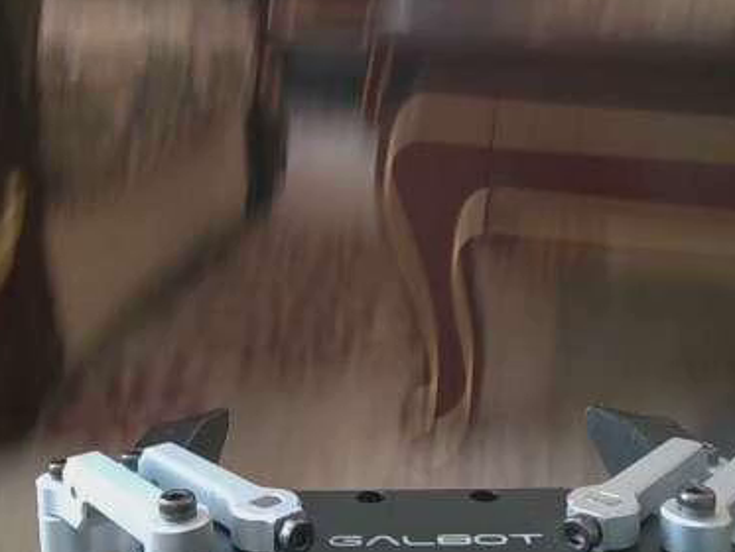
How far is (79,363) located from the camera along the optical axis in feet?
3.036

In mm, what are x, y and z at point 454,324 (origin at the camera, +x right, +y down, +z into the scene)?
(85, 47, 764)

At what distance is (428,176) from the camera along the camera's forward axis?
2.275 feet

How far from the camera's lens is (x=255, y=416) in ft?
2.901

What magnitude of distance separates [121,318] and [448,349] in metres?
0.466

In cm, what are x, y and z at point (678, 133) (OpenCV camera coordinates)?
(24.9, -11.5, 61.4)

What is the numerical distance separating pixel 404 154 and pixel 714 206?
0.866 feet

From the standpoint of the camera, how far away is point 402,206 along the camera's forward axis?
714 millimetres

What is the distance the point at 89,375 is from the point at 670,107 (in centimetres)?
70.6

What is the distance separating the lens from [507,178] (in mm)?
670

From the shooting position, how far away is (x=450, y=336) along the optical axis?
771 millimetres

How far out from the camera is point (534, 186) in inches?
26.21

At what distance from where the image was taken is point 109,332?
988 millimetres

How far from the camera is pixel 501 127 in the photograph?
0.649m

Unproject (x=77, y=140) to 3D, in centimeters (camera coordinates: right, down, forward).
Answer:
(-29.8, -13.9, 79.3)
